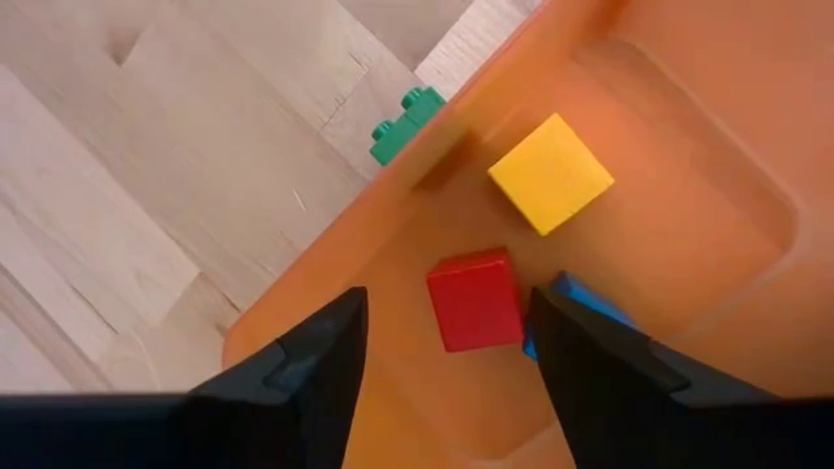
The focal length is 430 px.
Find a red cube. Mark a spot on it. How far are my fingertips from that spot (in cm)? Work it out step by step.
Where the fingertips would meet: pixel (456, 306), depth ≈ 10.9 cm
Red cube: pixel (474, 298), depth ≈ 15.0 cm
Ahead = object depth - fingertip depth = 15.0 - 10.9 = 4.1 cm
Right of the fingertips ≈ 1.0 cm
Down from the fingertips ≈ 0.4 cm
Total distance = √(ahead² + right² + down²) = √(4.1² + 1.0² + 0.4²) = 4.2 cm
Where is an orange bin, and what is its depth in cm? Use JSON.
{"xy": [678, 155], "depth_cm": 16.0}
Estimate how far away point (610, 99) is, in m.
0.16
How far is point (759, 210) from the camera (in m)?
0.16
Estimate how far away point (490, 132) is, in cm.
17.4
